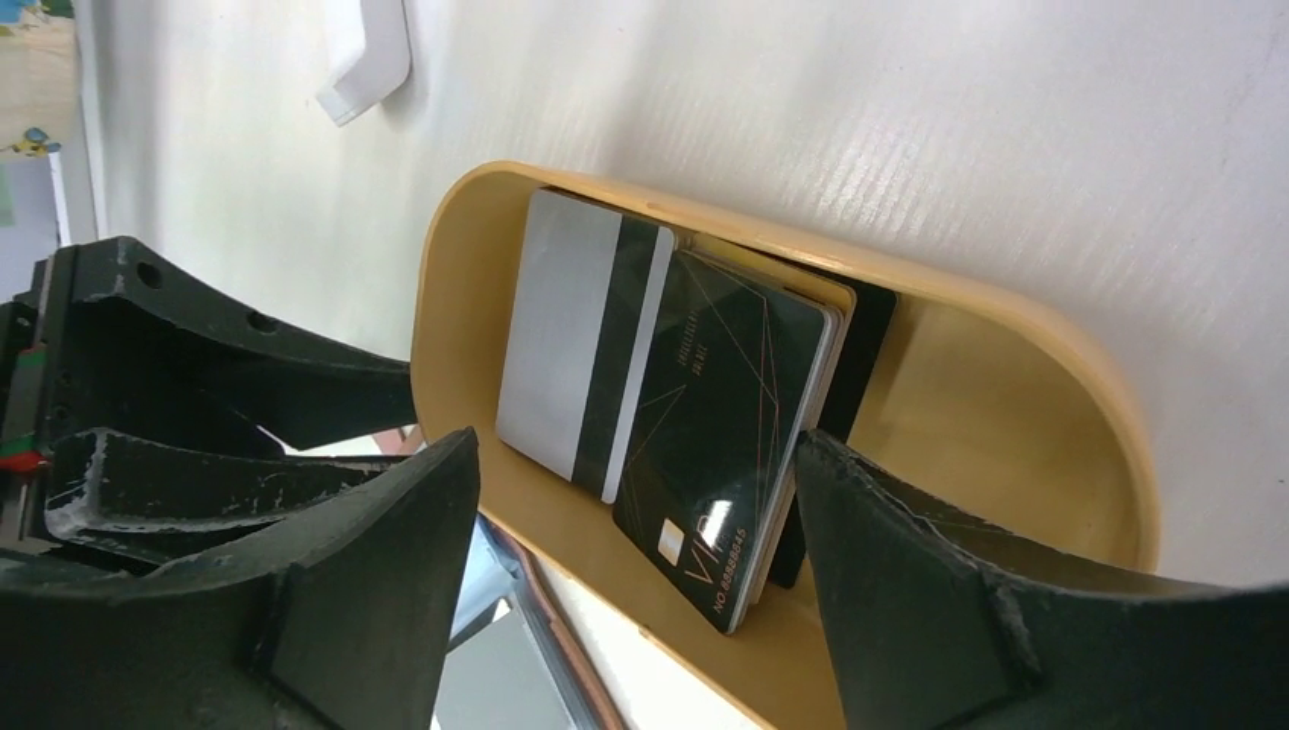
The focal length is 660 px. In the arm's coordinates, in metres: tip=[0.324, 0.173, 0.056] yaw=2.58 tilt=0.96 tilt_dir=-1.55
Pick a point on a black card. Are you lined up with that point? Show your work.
Black card: pixel (736, 350)
Where the gripper would land if lowered straight down: (688, 424)
Gap right in the image ≈ 0.015 m
Gap up in the image ≈ 0.020 m
Image right, in the arm's axes = (cos(yaw), sin(yaw)) = (cos(2.58), sin(2.58)) = (-0.846, 0.533)
Image up, in the arm's axes = (-sin(yaw), cos(yaw)) = (-0.533, -0.846)
Move = gap right * image right + gap up * image up = 0.015 * (-0.846, 0.533) + 0.020 * (-0.533, -0.846) = (-0.023, -0.009) m
Target = tip + move = (0.324, 0.173) + (-0.023, -0.009) = (0.301, 0.164) m
Length of the move = sqrt((-0.023)^2 + (-0.009)^2) = 0.025 m
Lined up (within 0.02 m)? 0.025 >= 0.02, so no
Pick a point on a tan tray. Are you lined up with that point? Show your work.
Tan tray: pixel (1000, 422)
Where the gripper would land if lowered straight down: (688, 424)
Gap right in the image ≈ 0.068 m
Gap up in the image ≈ 0.007 m
Image right, in the arm's axes = (cos(yaw), sin(yaw)) = (cos(2.58), sin(2.58)) = (-0.846, 0.533)
Image up, in the arm's axes = (-sin(yaw), cos(yaw)) = (-0.533, -0.846)
Move = gap right * image right + gap up * image up = 0.068 * (-0.846, 0.533) + 0.007 * (-0.533, -0.846) = (-0.061, 0.030) m
Target = tip + move = (0.324, 0.173) + (-0.061, 0.030) = (0.263, 0.203) m
Length of the move = sqrt((-0.061)^2 + 0.030^2) = 0.068 m
Lined up (within 0.02 m)? 0.068 >= 0.02, so no
